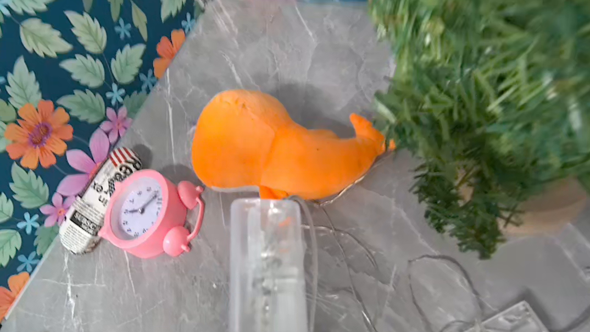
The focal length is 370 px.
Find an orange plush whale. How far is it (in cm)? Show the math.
Location: (252, 149)
Opposite edges: (195, 132), (370, 165)
Apparent size = sqrt((370 - 195)^2 + (165 - 132)^2) = 178 px
Actual size ≈ 19.6 cm
Distance = focal length * actual size / apparent size = 370 * 19.6 / 178 = 40.7 cm
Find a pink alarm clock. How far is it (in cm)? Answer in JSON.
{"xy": [150, 204], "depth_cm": 49.3}
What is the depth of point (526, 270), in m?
0.32
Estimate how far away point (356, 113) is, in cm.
42.5
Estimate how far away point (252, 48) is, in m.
0.57
